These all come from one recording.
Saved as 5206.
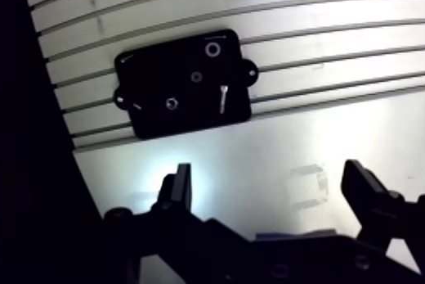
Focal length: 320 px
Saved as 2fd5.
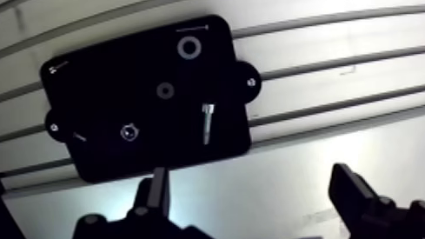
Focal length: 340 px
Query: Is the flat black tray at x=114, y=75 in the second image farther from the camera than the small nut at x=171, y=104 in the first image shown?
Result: no
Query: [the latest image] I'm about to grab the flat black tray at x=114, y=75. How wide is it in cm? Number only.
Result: 15.4
